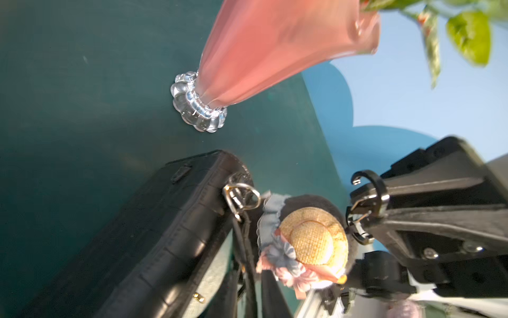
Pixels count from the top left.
**Question:** Is the black glossy bag at 164,233 to the gripper's left or to its right?
**Answer:** Going by the photo, left.

**Question:** Vertically, in the gripper's view, how far is the black glossy bag at 164,233 from the jaws' center line?
**Answer:** 12 millimetres up.

**Question:** How far does the TCP still need to travel forward to reach the level of the black glossy bag at 164,233?
**Answer:** Roughly 8 millimetres.

